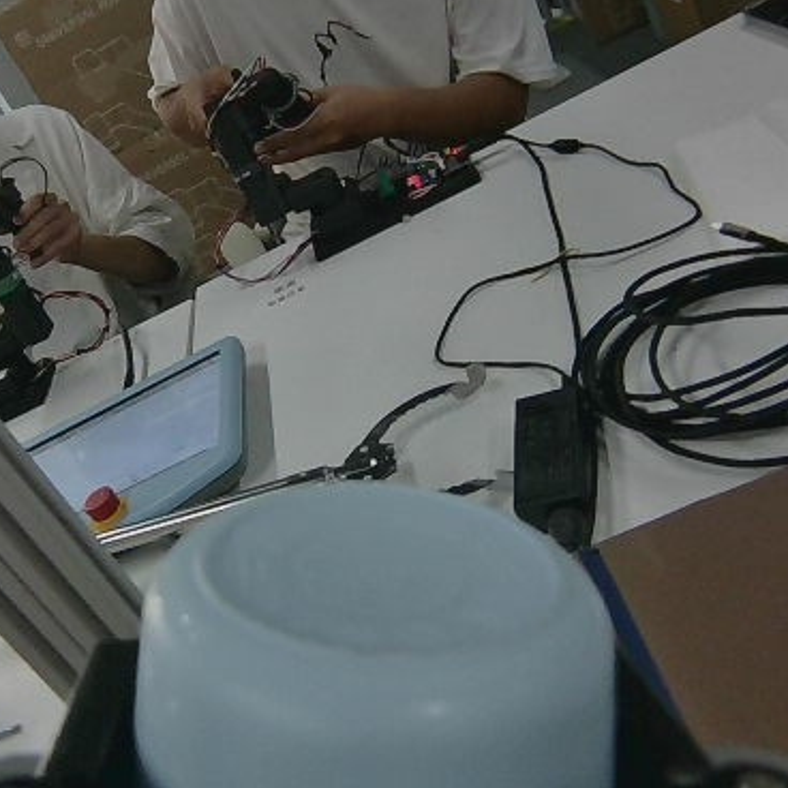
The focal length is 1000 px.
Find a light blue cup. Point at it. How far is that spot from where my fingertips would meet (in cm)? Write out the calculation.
Where the fingertips would meet: pixel (351, 684), depth: about 16.0 cm
Light blue cup: pixel (375, 658), depth: about 10.3 cm
Forward = object depth - fingertip depth = 10.3 - 16.0 = -5.7 cm
Right of the fingertips: about -0.2 cm
Down from the fingertips: about -2.3 cm
Straight-line distance = sqrt(forward^2 + right^2 + down^2) = sqrt((-5.7)^2 + (-0.2)^2 + (-2.3)^2) = 6.1 cm
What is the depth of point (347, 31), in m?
1.362
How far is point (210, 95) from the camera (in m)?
1.367
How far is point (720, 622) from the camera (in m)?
0.453
